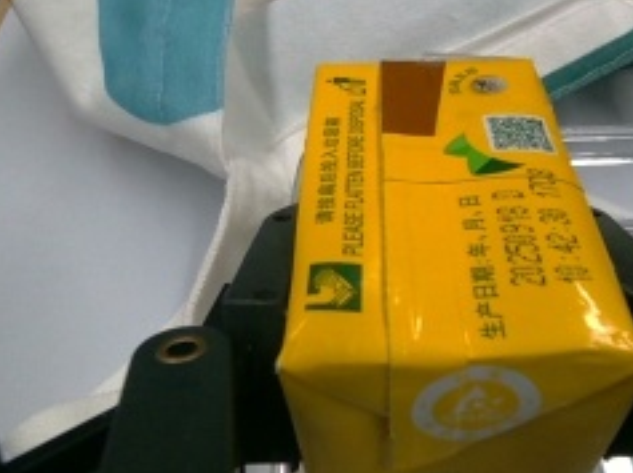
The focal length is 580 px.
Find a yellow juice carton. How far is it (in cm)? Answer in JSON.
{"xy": [468, 362], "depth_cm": 5.7}
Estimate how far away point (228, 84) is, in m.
0.182
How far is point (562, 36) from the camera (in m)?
0.204
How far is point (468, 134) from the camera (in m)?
0.085
